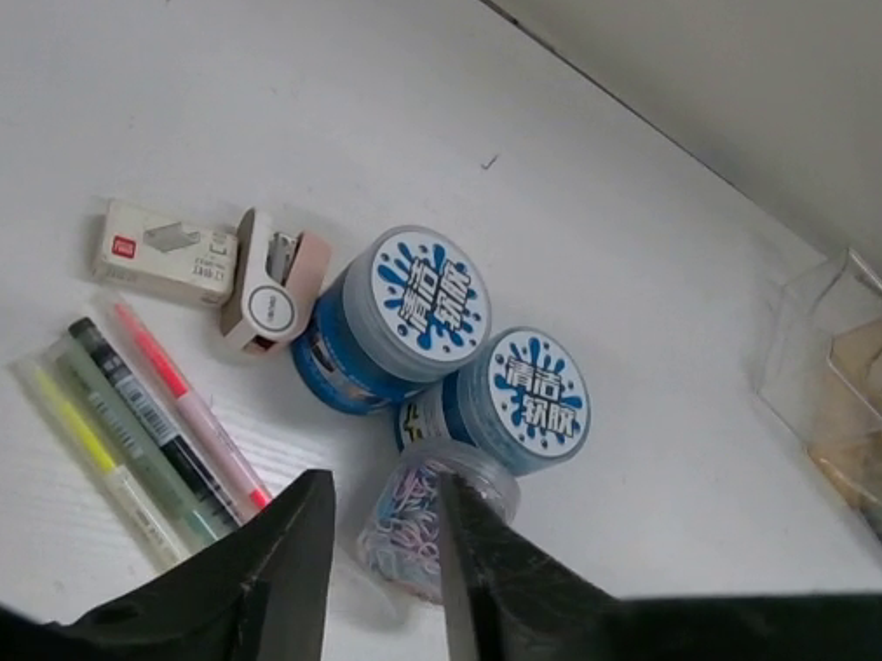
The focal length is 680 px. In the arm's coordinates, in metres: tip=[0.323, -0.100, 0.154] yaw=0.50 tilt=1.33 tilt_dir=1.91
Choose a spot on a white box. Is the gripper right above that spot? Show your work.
White box: at (157, 253)
Spot straight below the gripper: (188, 575)
Gap right in the picture ≈ -0.033 m
Gap up in the picture ≈ 0.123 m
Picture right, in the arm's axes = (cos(yaw), sin(yaw)) = (cos(0.50), sin(0.50)) = (0.878, 0.479)
Picture up, in the arm's axes = (-sin(yaw), cos(yaw)) = (-0.479, 0.878)
Move = gap right * picture right + gap up * picture up = -0.033 * (0.878, 0.479) + 0.123 * (-0.479, 0.878) = (-0.088, 0.092) m
New position = tip + move = (0.323, -0.100) + (-0.088, 0.092) = (0.235, -0.008) m
Length of the move = sqrt((-0.088)^2 + 0.092^2) = 0.127 m
Lined up (within 0.02 m)? 0.127 >= 0.02, so no
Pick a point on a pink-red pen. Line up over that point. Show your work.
Pink-red pen: at (248, 492)
Spot straight below the gripper: (188, 575)
Gap right in the picture ≈ 0.019 m
Gap up in the picture ≈ 0.034 m
Picture right, in the arm's axes = (cos(yaw), sin(yaw)) = (cos(0.50), sin(0.50)) = (0.878, 0.479)
Picture up, in the arm's axes = (-sin(yaw), cos(yaw)) = (-0.479, 0.878)
Move = gap right * picture right + gap up * picture up = 0.019 * (0.878, 0.479) + 0.034 * (-0.479, 0.878) = (0.000, 0.039) m
New position = tip + move = (0.323, -0.100) + (0.000, 0.039) = (0.323, -0.061) m
Length of the move = sqrt(0.000^2 + 0.039^2) = 0.039 m
Lined up to begin with (within 0.02 m)? 0.039 >= 0.02, so no
